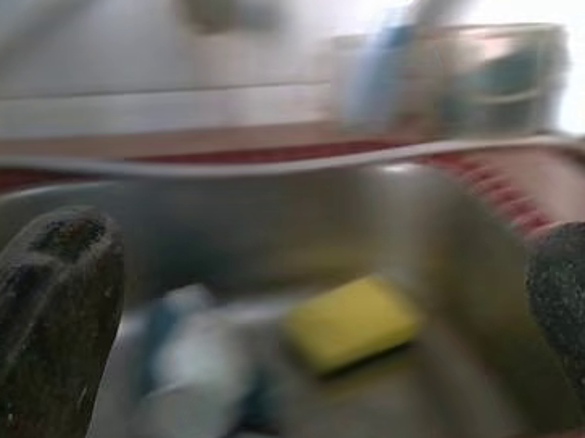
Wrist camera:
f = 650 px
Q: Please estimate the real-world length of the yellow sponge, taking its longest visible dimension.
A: 0.105m
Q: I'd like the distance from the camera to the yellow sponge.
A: 0.544m
